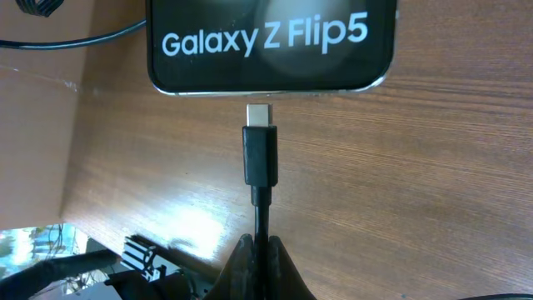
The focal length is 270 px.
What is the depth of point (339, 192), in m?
0.377
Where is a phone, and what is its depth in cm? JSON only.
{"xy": [231, 46], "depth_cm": 7.7}
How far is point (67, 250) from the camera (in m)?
2.269
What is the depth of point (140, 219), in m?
0.591
